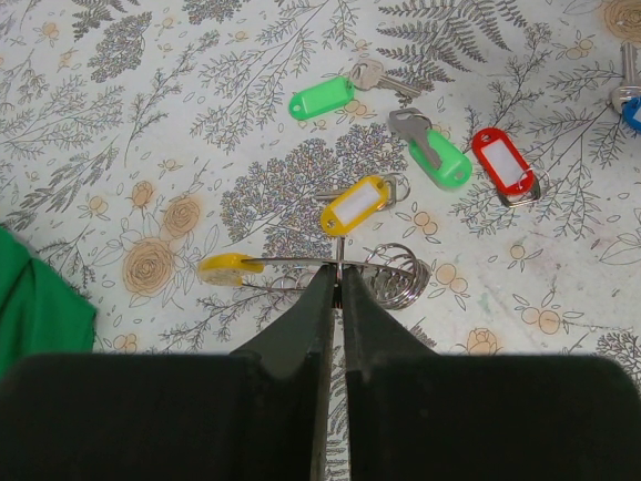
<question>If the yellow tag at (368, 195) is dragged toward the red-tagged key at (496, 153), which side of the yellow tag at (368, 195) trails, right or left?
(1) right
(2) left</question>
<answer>2</answer>
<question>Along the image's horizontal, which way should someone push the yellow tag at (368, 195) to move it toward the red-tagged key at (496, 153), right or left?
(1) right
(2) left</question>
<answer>1</answer>
